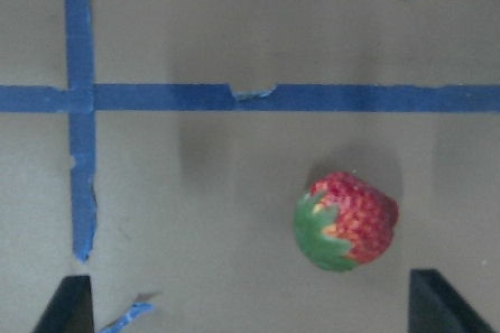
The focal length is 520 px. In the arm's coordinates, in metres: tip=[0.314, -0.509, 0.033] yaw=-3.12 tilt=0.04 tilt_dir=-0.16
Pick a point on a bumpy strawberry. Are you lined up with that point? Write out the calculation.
Bumpy strawberry: pixel (344, 219)
Going straight down, the gripper lands at: (245, 241)
Gap right in the image ≈ 0.030 m
Gap up in the image ≈ 0.018 m
Image right, in the arm's axes = (cos(yaw), sin(yaw)) = (cos(-3.12), sin(-3.12)) = (-1.000, -0.022)
Image up, in the arm's axes = (-sin(yaw), cos(yaw)) = (0.022, -1.000)
Move = gap right × image right + gap up × image up = 0.030 × (-1.000, -0.022) + 0.018 × (0.022, -1.000) = (-0.030, -0.019) m
Goal = tip + move = (0.314, -0.509) + (-0.030, -0.019) = (0.284, -0.528) m
Distance to move = √((-0.030)² + (-0.019)²) = 0.036 m
Lined up (within 0.02 m)? 0.036 ≥ 0.02, so no
